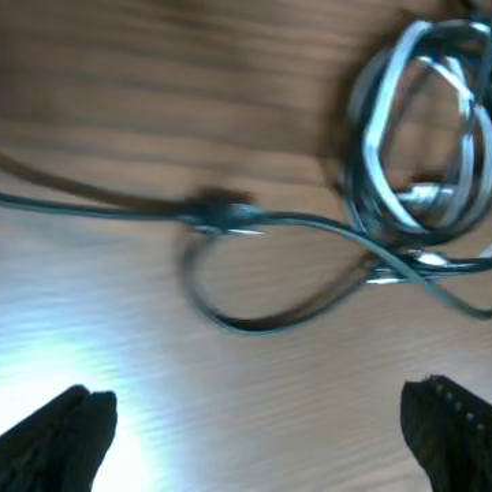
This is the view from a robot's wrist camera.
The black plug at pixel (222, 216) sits 4.5 inches from the gripper's fingertips.
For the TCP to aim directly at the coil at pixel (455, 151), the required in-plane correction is 4.7 inches right and 0.3 inches up.
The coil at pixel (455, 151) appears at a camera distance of 10.2 inches.
